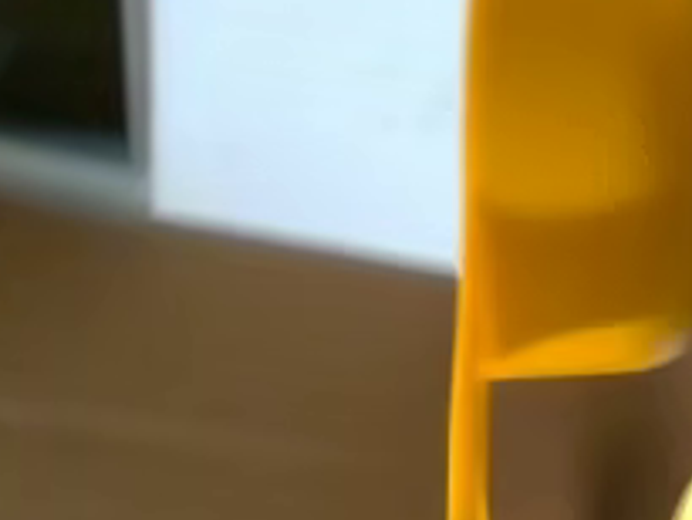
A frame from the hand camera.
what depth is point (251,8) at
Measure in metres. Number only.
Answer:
0.739
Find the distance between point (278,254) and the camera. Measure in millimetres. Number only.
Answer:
1178
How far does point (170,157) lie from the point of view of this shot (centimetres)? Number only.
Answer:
102.8
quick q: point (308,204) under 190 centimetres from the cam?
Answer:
Yes.
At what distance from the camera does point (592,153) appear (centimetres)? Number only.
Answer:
9.7
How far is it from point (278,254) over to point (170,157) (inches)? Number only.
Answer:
7.7
